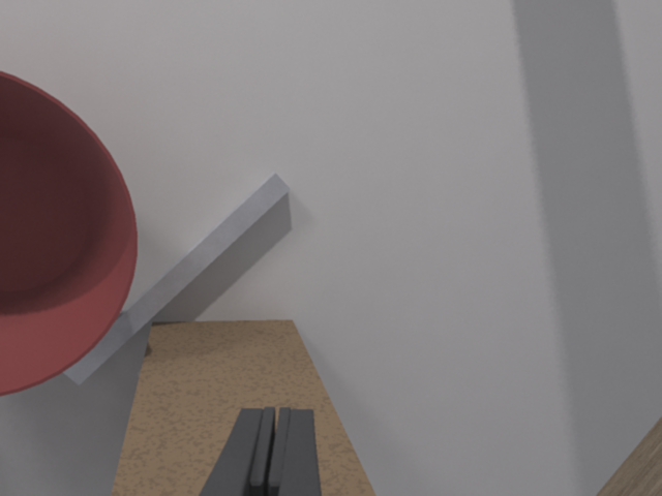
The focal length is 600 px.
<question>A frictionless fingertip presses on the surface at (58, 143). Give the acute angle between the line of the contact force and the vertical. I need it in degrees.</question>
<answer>62°</answer>
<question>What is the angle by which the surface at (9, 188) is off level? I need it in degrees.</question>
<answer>0°</answer>
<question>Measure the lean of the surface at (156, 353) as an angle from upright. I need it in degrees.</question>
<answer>0°</answer>
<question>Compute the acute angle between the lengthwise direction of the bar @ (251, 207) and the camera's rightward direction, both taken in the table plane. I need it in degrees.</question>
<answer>42°</answer>
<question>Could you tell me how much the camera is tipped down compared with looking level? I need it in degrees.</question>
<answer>73°</answer>
